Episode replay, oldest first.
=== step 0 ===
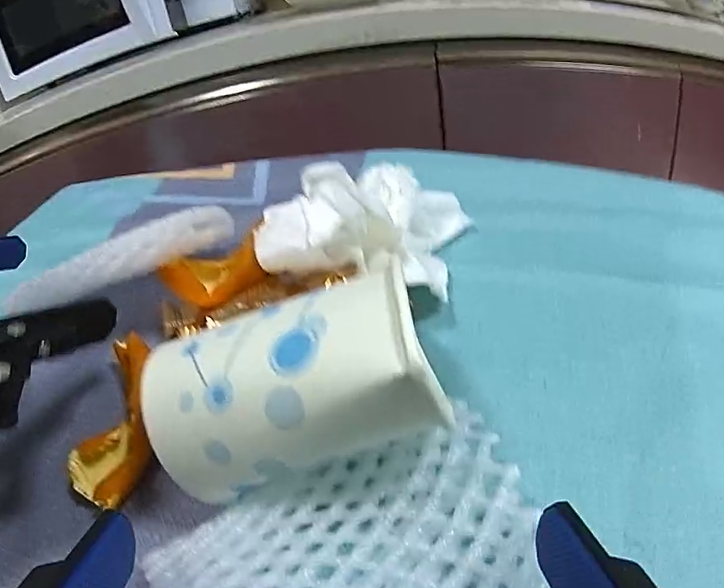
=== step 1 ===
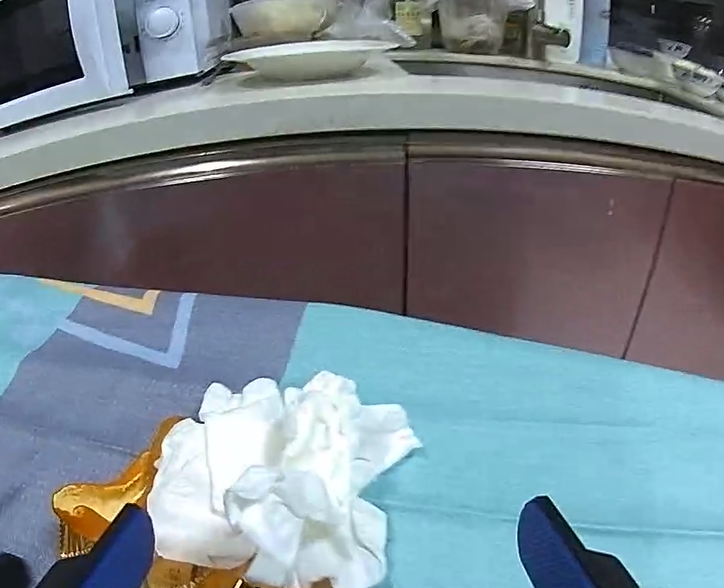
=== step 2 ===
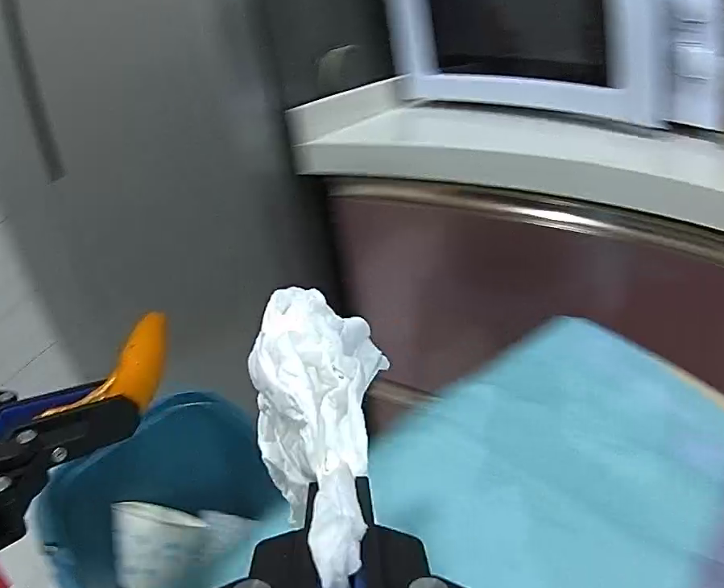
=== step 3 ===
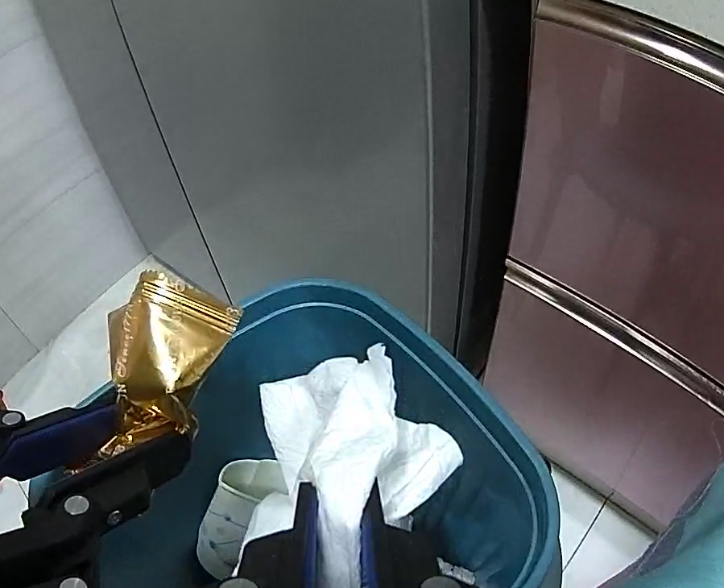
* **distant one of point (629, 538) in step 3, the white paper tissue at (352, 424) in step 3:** point (629, 538) in step 3
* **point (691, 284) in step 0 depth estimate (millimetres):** 199
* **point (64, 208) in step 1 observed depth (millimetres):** 492
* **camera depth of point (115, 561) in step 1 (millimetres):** 81
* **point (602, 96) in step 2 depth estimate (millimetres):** 513
